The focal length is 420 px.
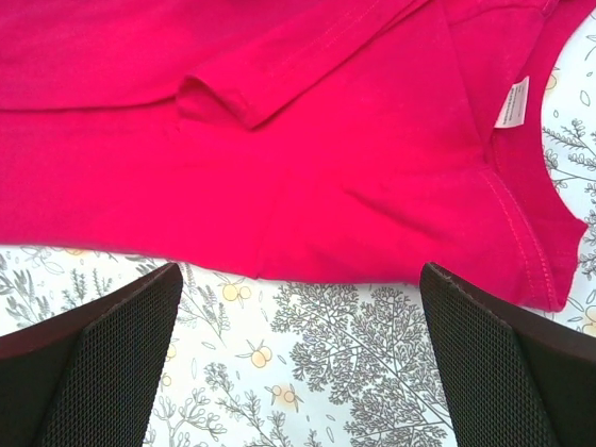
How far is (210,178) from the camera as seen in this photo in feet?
0.95

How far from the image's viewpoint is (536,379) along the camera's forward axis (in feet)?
0.24

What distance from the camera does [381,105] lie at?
254 mm

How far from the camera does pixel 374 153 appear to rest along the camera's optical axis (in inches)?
9.95

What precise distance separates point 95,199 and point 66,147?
5.5cm

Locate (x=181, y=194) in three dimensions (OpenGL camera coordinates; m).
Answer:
(-0.082, 0.021, -0.295)

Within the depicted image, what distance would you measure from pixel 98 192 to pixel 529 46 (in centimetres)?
30.9

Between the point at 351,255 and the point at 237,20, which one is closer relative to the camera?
the point at 351,255

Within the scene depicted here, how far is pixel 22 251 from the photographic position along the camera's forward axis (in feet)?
1.12

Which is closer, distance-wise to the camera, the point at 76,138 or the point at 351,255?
the point at 351,255

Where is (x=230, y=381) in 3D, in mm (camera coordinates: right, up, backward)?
(-44, -104, -275)

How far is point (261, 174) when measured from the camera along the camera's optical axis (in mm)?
273

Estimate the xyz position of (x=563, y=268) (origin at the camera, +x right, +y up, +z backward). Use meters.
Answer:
(0.140, -0.024, -0.217)

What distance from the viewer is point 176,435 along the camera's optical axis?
0.921 feet

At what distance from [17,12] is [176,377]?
0.35 m

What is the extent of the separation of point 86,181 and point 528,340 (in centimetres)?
32.9

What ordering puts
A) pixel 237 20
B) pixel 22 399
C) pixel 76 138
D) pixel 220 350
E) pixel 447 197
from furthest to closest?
pixel 76 138, pixel 237 20, pixel 220 350, pixel 447 197, pixel 22 399

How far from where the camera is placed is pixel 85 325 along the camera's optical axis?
0.09 metres

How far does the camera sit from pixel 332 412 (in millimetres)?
254

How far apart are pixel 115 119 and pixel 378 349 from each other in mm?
260

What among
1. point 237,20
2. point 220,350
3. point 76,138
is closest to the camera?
point 220,350

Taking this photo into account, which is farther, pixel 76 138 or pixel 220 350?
pixel 76 138

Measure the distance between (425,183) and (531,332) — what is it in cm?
15.9
